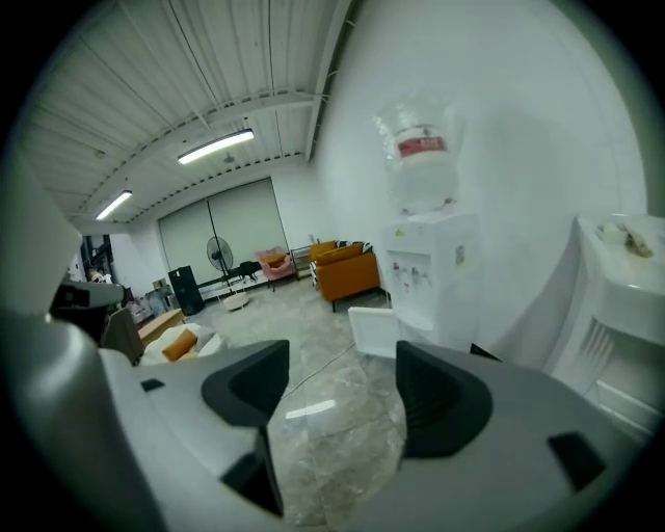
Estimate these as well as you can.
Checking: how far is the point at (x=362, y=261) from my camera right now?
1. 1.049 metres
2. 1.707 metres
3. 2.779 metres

2. 1.707 metres

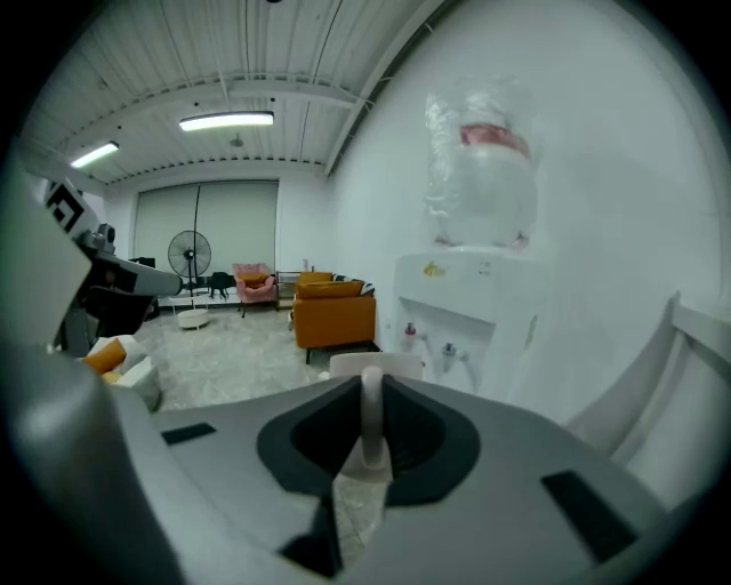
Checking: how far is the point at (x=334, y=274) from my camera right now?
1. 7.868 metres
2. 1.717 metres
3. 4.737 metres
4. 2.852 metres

4. 2.852 metres

